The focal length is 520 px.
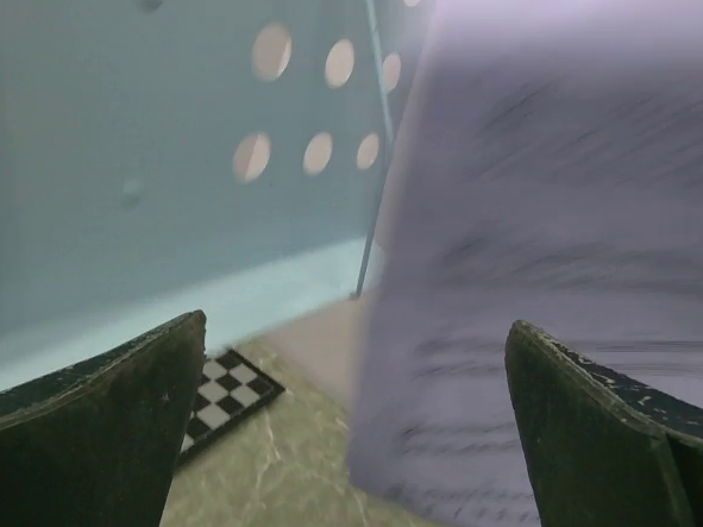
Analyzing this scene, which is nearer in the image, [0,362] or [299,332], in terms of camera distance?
[0,362]

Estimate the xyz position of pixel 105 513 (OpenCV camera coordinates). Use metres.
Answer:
(-0.046, 0.047, 0.097)

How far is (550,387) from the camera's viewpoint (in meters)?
0.109

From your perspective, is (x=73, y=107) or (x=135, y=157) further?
(x=135, y=157)

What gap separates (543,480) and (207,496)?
654 mm

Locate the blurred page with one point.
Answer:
[646, 215]

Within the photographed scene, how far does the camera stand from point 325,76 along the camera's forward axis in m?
0.229

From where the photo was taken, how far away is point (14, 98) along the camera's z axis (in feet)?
0.458

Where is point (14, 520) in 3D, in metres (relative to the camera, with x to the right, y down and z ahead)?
(-0.047, 0.036, 0.073)

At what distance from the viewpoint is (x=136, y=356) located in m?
0.109

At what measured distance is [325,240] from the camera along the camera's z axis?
11.20 inches

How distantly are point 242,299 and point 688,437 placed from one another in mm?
197

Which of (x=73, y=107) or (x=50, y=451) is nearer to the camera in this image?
(x=50, y=451)

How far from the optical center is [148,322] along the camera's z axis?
0.206 metres

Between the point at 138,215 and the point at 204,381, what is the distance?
2.230 feet

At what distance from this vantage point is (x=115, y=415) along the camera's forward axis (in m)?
0.100

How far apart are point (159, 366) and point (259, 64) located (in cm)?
12.7

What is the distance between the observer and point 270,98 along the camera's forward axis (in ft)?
0.689
